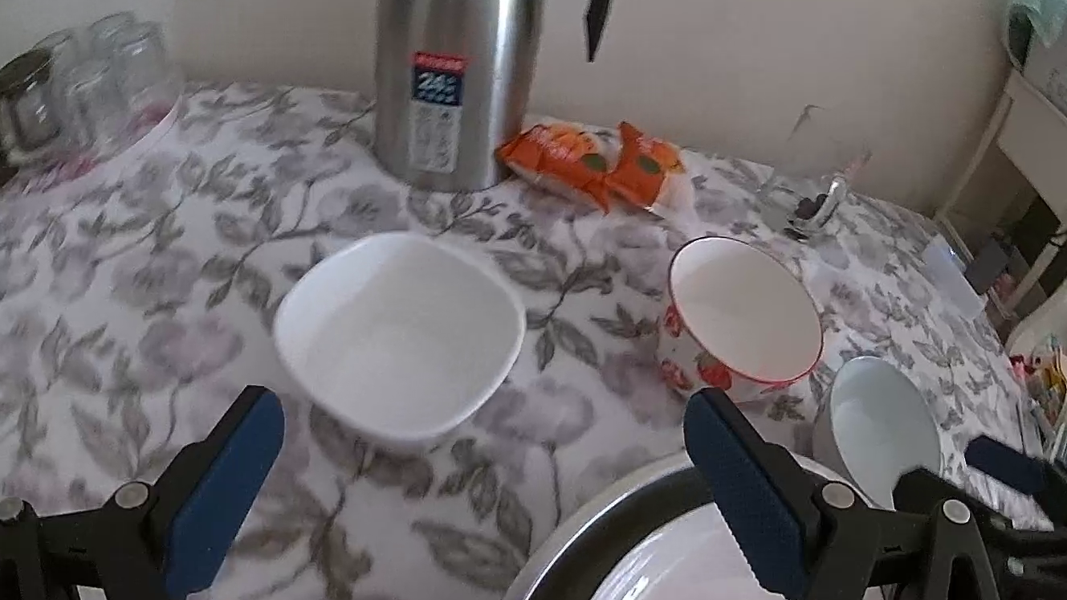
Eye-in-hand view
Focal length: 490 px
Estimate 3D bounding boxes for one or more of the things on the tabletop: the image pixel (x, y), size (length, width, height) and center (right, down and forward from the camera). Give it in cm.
white bowl: [401, 338]; [10.7, 10.1, 5.6]; [-6.8, 2.7, 24.8] cm

